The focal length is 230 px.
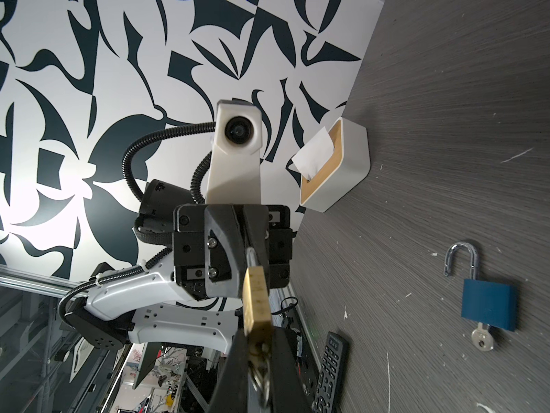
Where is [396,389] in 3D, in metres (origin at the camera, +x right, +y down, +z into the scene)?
(0.142, 0.202, 0.281)

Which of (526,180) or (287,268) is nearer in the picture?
(287,268)

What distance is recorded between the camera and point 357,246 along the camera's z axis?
1.388 ft

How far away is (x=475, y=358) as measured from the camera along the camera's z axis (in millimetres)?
223

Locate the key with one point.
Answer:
[261,376]

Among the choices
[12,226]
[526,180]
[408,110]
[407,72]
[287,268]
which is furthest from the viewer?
[12,226]

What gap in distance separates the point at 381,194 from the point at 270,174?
0.376 m

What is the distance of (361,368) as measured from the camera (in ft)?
1.106

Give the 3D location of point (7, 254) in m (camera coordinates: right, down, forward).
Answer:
(-0.793, 0.132, 0.624)

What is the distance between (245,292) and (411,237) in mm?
291

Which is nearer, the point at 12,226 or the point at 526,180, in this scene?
the point at 526,180

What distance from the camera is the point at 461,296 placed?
24.8 centimetres

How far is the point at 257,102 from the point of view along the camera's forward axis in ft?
2.127

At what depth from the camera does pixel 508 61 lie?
0.272 meters

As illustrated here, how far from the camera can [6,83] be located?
51.8cm

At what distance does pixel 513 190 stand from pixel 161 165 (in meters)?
0.689

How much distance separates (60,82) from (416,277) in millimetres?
834

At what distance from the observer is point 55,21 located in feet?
1.665
